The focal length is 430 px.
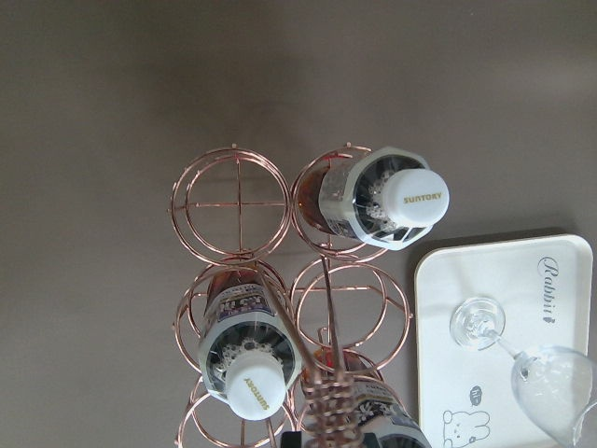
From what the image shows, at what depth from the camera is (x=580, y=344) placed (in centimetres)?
54.9

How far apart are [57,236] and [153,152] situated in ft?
0.432

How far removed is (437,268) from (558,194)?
0.166 metres

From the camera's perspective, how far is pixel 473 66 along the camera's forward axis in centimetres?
46.5

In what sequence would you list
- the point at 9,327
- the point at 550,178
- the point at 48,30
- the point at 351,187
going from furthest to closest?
the point at 550,178, the point at 9,327, the point at 48,30, the point at 351,187

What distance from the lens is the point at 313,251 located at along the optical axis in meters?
0.484

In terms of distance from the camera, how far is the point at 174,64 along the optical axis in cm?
42.7

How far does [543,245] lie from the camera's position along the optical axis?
1.690 feet

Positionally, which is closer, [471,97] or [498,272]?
[471,97]

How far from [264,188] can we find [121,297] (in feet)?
0.633

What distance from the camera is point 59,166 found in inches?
17.01

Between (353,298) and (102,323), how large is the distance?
0.278 meters

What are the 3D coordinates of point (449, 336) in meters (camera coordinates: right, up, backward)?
(0.182, -0.133, -0.526)

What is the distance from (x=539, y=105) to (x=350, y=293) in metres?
0.299

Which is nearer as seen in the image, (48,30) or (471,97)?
(48,30)

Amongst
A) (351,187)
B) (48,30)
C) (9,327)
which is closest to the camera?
(351,187)

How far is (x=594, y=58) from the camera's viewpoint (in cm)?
47.9

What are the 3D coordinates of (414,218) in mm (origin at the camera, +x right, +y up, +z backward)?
(65, 4, -243)

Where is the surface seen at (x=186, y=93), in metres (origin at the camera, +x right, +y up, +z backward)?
(-0.113, 0.133, -0.434)

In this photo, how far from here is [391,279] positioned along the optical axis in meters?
0.498

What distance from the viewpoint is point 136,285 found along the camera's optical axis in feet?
1.526

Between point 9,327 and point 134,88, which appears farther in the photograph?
point 9,327

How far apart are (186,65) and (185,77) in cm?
1.1
